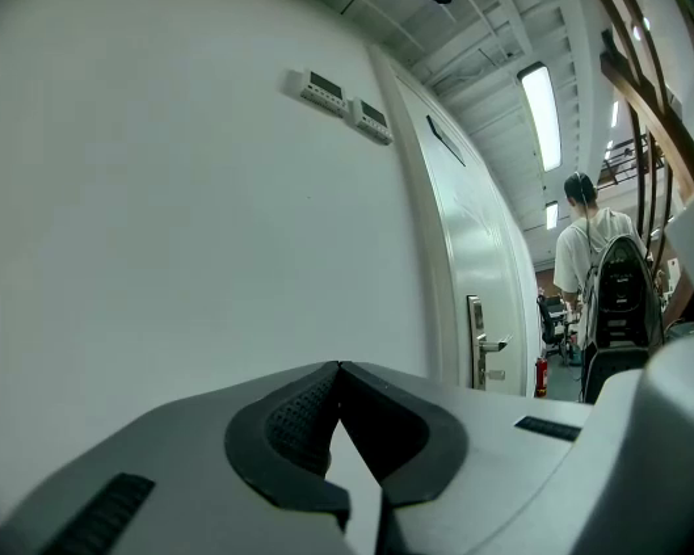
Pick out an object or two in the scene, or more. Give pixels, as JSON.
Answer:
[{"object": "backpack", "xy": [601, 287]}]

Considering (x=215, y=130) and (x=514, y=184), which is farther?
(x=514, y=184)

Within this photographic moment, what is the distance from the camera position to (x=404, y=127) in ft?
1.33

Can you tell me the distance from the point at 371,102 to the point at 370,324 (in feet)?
1.59

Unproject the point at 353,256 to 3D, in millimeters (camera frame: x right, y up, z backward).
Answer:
(8, 25, -233)

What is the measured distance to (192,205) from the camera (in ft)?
0.43

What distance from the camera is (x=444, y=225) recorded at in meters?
0.35

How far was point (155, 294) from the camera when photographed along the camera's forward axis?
10.8 cm

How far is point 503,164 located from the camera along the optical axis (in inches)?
72.82

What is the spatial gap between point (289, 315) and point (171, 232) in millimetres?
121

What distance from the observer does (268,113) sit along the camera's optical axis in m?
0.19

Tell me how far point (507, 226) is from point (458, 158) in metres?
0.88

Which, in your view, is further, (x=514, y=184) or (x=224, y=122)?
(x=514, y=184)

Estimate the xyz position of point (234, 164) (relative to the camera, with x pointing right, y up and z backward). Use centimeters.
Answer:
(-11.0, 11.0, -16.0)

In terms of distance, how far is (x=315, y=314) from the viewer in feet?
0.62

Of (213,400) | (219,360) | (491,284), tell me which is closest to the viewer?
(213,400)

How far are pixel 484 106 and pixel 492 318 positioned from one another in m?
1.88

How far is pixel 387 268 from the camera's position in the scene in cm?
26.9
